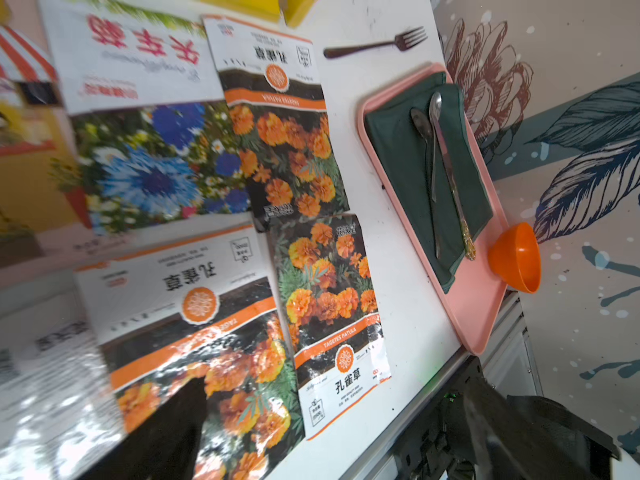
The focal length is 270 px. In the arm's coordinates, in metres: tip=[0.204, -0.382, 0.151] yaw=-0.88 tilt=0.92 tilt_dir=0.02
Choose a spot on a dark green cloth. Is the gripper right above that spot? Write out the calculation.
Dark green cloth: pixel (401, 147)
Going straight down, the gripper lands at: (219, 338)
Gap right in the image ≈ 0.211 m
Gap up in the image ≈ 0.210 m
Image right, in the arm's axes = (cos(yaw), sin(yaw)) = (cos(-0.88), sin(-0.88)) = (0.637, -0.771)
Image up, in the arm's axes = (-sin(yaw), cos(yaw)) = (0.771, 0.637)
Move = gap right * image right + gap up * image up = 0.211 * (0.637, -0.771) + 0.210 * (0.771, 0.637) = (0.296, -0.029) m
New position = tip + move = (0.204, -0.382) + (0.296, -0.029) = (0.500, -0.411) m
Distance to move = sqrt(0.296^2 + (-0.029)^2) = 0.297 m
Lined up (within 0.02 m)? 0.297 >= 0.02, so no
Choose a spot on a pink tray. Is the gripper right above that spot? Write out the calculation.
Pink tray: pixel (473, 299)
Going straight down, the gripper lands at: (219, 338)
Gap right in the image ≈ 0.376 m
Gap up in the image ≈ 0.022 m
Image right, in the arm's axes = (cos(yaw), sin(yaw)) = (cos(-0.88), sin(-0.88)) = (0.637, -0.771)
Image up, in the arm's axes = (-sin(yaw), cos(yaw)) = (0.771, 0.637)
Move = gap right * image right + gap up * image up = 0.376 * (0.637, -0.771) + 0.022 * (0.771, 0.637) = (0.256, -0.276) m
New position = tip + move = (0.204, -0.382) + (0.256, -0.276) = (0.460, -0.658) m
Distance to move = sqrt(0.256^2 + (-0.276)^2) = 0.376 m
Lined up (within 0.02 m)? 0.376 >= 0.02, so no
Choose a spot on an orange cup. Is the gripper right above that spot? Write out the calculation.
Orange cup: pixel (513, 254)
Going straight down, the gripper lands at: (219, 338)
Gap right in the image ≈ 0.421 m
Gap up in the image ≈ 0.088 m
Image right, in the arm's axes = (cos(yaw), sin(yaw)) = (cos(-0.88), sin(-0.88)) = (0.637, -0.771)
Image up, in the arm's axes = (-sin(yaw), cos(yaw)) = (0.771, 0.637)
Move = gap right * image right + gap up * image up = 0.421 * (0.637, -0.771) + 0.088 * (0.771, 0.637) = (0.336, -0.269) m
New position = tip + move = (0.204, -0.382) + (0.336, -0.269) = (0.540, -0.651) m
Distance to move = sqrt(0.336^2 + (-0.269)^2) = 0.430 m
Lined up (within 0.02 m)? 0.430 >= 0.02, so no
